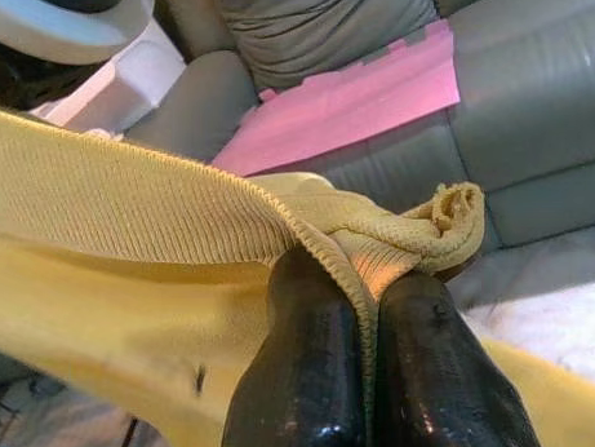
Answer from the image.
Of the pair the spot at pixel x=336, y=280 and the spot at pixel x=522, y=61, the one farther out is the spot at pixel x=522, y=61.
